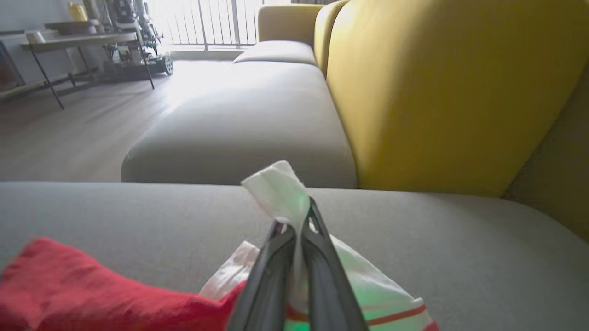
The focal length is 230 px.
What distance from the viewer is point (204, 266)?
248mm

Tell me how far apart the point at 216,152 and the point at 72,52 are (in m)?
2.689

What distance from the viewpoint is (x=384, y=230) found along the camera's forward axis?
0.313 metres

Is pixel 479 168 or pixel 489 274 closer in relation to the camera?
pixel 489 274

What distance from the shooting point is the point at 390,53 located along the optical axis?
420 millimetres

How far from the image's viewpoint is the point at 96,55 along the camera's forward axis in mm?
2299

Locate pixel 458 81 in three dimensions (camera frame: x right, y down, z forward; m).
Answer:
(0.257, -0.132, 0.352)

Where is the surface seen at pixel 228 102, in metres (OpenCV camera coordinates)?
(-0.219, -0.209, 0.755)

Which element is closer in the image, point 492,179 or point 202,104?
point 492,179

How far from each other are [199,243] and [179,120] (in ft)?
1.563

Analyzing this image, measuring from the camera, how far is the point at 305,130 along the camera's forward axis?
1.992 ft

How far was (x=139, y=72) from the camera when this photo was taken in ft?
7.684

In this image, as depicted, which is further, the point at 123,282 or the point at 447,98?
the point at 447,98

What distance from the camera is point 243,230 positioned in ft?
0.962

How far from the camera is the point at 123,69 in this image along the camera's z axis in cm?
231.2

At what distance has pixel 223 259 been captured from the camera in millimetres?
257

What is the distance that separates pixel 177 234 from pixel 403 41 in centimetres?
45.5

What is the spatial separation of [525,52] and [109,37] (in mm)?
2509

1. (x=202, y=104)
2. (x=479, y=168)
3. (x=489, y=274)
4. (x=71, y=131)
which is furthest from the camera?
(x=71, y=131)

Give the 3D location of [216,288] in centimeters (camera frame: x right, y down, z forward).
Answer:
(-7.8, 12.3, 22.6)

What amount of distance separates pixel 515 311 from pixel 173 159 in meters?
0.614

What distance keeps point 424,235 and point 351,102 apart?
43.6cm

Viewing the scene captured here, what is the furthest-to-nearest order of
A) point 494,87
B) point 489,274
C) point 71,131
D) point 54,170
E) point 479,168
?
point 71,131
point 54,170
point 479,168
point 494,87
point 489,274
